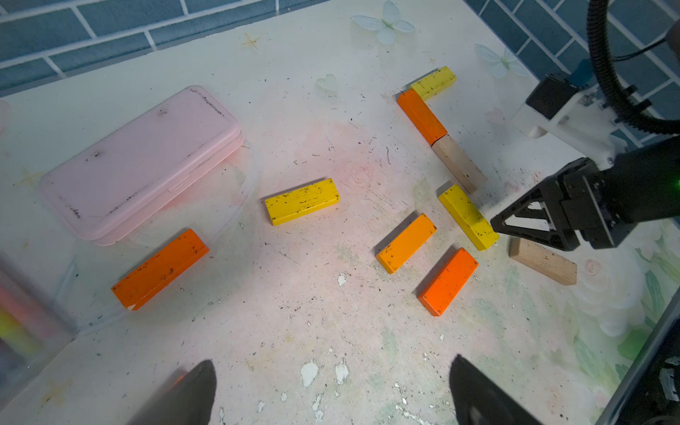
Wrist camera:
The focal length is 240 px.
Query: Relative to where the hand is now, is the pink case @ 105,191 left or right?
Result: left
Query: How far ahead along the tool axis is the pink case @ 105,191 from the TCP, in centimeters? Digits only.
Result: 17.1
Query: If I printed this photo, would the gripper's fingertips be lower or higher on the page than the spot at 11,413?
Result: higher
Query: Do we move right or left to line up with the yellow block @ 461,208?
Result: right
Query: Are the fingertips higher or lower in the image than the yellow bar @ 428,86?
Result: lower
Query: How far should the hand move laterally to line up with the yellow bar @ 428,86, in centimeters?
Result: right: 15.5
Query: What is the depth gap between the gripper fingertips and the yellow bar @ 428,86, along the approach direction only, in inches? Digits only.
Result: 14.8
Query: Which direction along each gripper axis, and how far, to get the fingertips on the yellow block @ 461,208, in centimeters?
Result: right: 17.6, down: 3.9, forward: 23.7
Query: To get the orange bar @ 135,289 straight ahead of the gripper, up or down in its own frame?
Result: down
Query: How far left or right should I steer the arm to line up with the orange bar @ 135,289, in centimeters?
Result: left: 19.6
